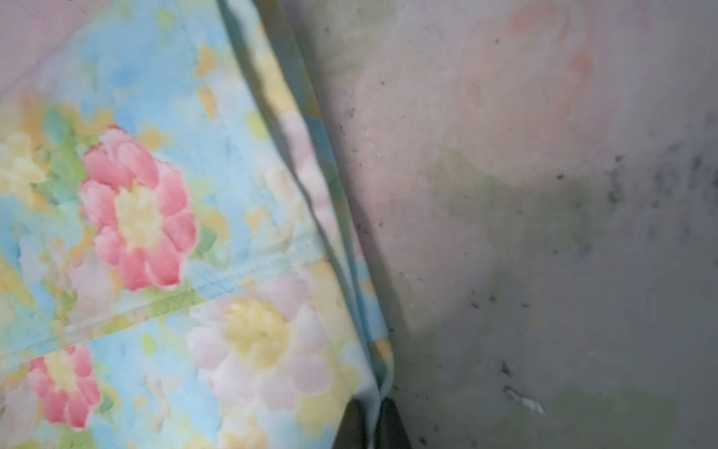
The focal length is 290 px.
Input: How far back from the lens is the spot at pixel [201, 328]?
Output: Looks like 0.105 m.
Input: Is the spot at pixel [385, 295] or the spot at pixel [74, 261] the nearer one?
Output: That's the spot at pixel [385, 295].
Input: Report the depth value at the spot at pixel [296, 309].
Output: I'd estimate 0.095 m.
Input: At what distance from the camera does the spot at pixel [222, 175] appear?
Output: Looks like 0.097 m.
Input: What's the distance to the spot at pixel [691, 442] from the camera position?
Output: 0.071 m or so.
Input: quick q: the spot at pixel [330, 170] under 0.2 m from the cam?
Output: yes
